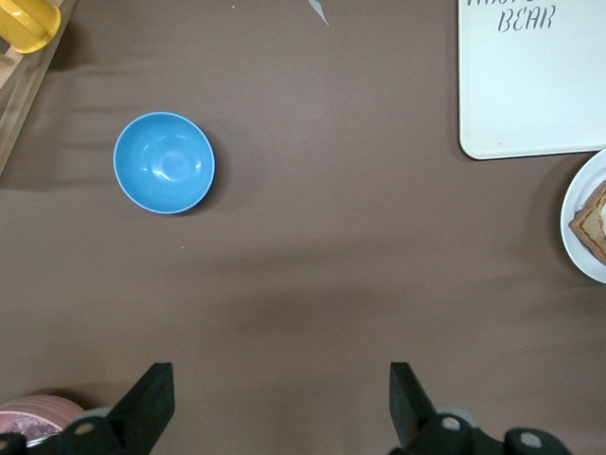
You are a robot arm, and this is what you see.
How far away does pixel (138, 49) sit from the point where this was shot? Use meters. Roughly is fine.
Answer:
0.51
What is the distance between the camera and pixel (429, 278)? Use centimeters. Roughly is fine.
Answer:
58
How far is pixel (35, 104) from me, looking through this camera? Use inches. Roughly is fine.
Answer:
21
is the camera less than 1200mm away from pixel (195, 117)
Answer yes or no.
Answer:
Yes
